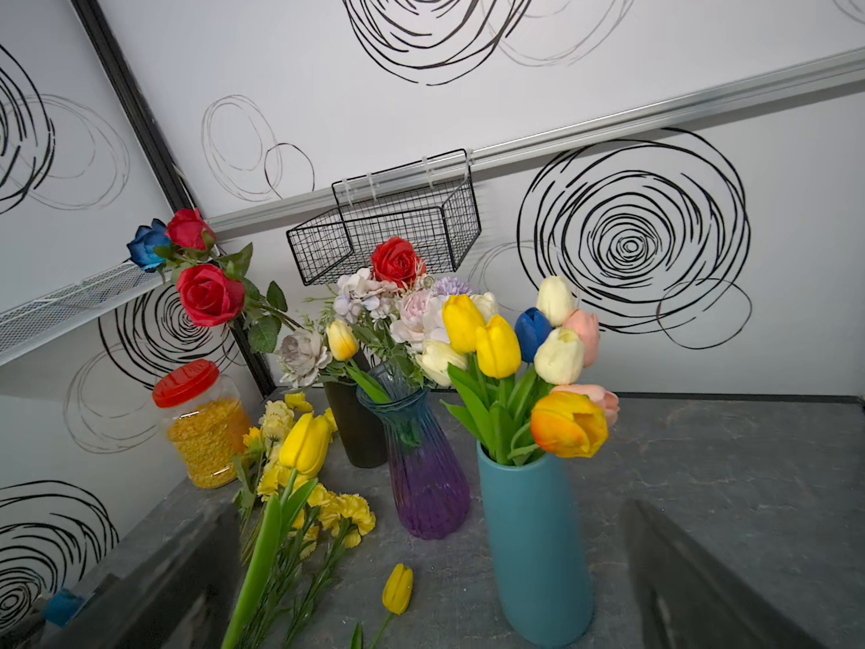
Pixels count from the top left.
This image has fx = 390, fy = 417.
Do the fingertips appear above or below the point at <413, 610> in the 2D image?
above
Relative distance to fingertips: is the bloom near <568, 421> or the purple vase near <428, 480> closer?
the bloom
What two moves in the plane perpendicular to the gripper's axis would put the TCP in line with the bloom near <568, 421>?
6.8 cm right, 5.2 cm down
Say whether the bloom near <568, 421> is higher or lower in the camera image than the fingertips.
higher
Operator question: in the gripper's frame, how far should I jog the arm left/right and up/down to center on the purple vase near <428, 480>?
0.6 cm left, 33.1 cm down
